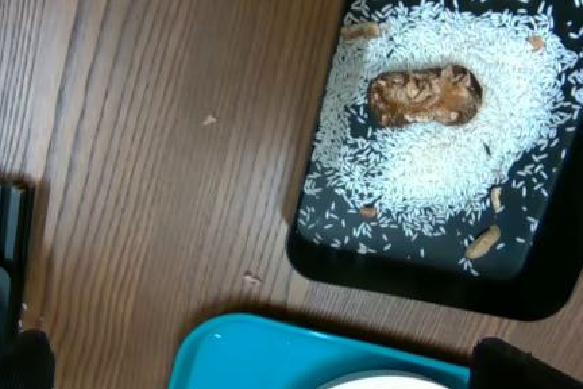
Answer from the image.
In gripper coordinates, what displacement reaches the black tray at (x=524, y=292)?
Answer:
Shift 18.4cm to the right, 12.1cm down and 17.6cm forward.
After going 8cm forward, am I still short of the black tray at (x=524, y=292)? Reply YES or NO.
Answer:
YES
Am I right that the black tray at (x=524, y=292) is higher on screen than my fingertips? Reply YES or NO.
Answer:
YES.
